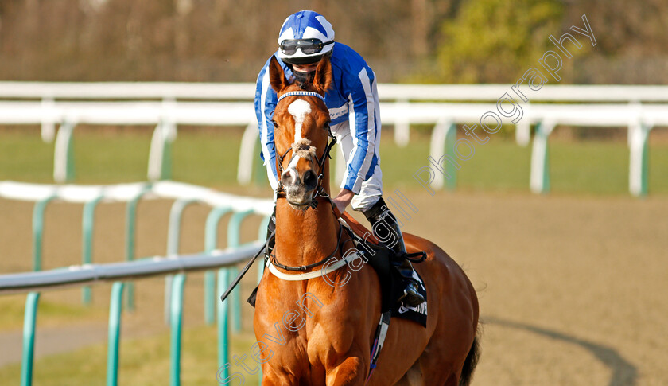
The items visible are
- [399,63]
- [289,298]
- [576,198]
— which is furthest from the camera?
[399,63]

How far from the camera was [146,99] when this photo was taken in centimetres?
4209

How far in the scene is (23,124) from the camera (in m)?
43.6

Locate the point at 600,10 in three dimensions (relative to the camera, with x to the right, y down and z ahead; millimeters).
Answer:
(9799, -6689, 64250)

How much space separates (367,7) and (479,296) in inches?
2004

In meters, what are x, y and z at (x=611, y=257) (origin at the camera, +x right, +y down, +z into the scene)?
(2.97, 0.69, 18.70)

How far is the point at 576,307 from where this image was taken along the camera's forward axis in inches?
605

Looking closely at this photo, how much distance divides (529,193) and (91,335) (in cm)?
1249

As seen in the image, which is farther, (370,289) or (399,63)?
(399,63)

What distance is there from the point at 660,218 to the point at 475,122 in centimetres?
705

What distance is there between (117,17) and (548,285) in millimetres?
51286

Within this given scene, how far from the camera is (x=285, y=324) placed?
266 inches

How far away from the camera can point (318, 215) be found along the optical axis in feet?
21.9

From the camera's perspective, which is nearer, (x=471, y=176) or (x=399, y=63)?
(x=471, y=176)

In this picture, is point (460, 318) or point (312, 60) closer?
point (312, 60)

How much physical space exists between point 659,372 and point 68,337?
15.7 feet

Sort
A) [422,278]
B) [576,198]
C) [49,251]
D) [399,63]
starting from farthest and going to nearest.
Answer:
[399,63]
[576,198]
[49,251]
[422,278]

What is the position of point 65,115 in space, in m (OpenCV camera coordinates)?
(-4.45, -1.29, 29.00)

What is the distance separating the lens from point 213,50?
219ft

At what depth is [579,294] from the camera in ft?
53.3

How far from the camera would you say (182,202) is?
14.8 m

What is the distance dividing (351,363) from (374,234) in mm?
1240

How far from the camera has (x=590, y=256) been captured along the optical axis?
18.8 m
